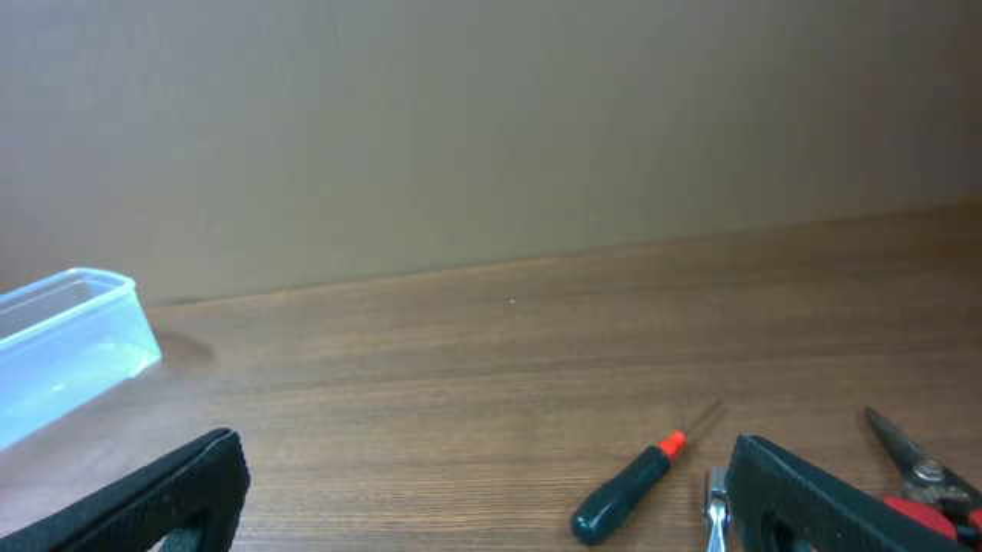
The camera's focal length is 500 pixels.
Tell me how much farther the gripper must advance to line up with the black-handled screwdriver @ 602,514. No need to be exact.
5in from the fingertips.

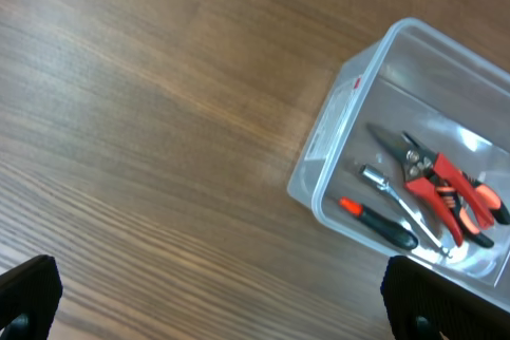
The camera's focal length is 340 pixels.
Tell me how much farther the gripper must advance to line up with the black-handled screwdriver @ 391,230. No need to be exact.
9in from the fingertips.

